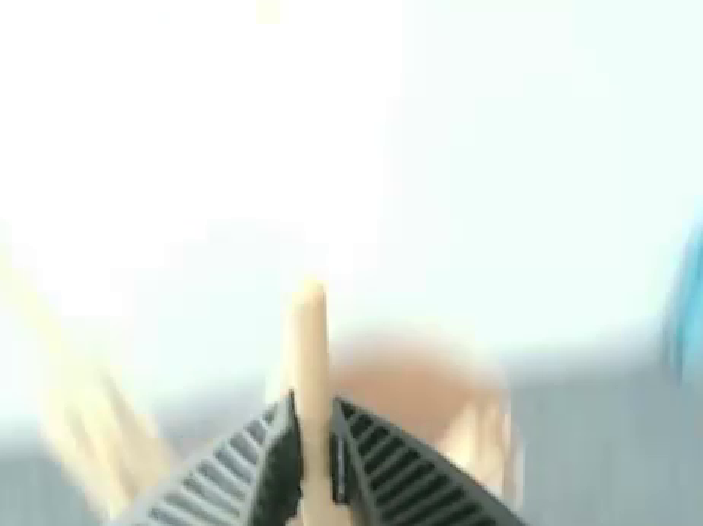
How far away does the point at <387, 196> sit from the point where this was shot? Report lengths in mm. Tell me briefly.
Answer: Somewhere near 476mm.
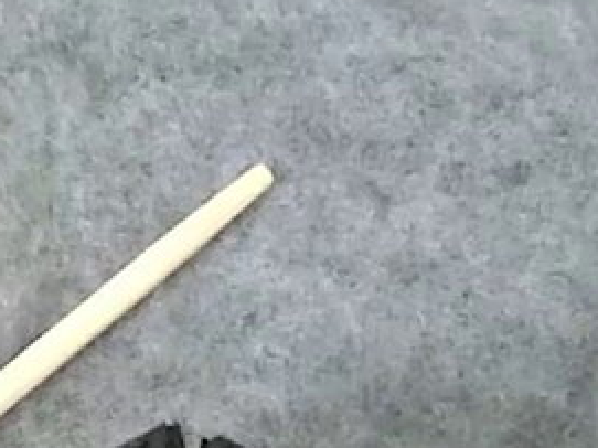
How far away does the point at <592, 120> sit from the point where this was shot? Report lengths in mm. Tell me briefly.
Answer: Somewhere near 171mm.
